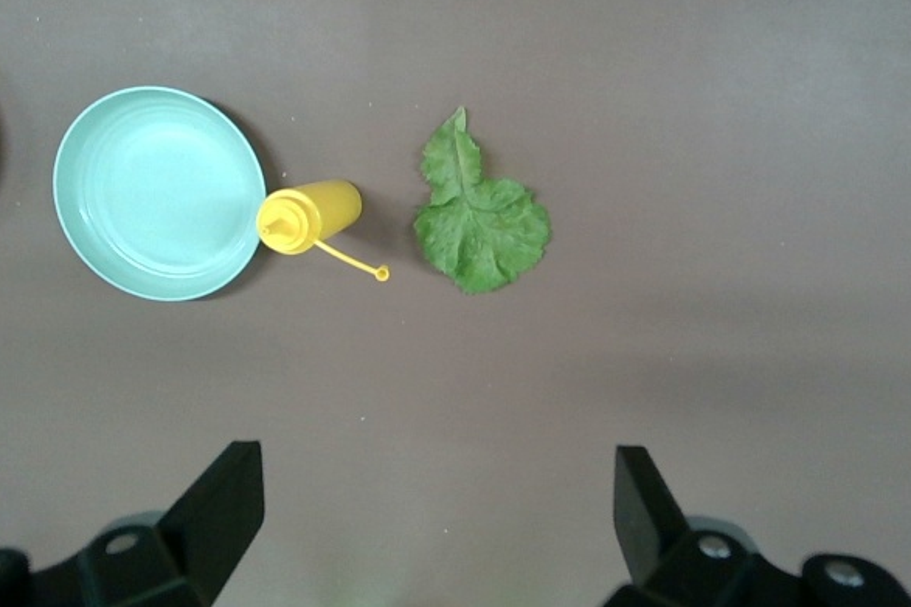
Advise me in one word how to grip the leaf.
Gently
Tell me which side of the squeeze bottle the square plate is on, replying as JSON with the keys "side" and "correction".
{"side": "left", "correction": "The plate is round, not square."}
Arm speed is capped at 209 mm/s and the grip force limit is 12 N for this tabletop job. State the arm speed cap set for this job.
209 mm/s
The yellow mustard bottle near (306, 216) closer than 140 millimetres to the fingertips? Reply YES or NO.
NO
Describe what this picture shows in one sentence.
A turquoise plate, a yellow squeeze bottle with an attached cap and a green leaf lie on a grey-brown surface, with two black gripper fingers at the bottom of the view.
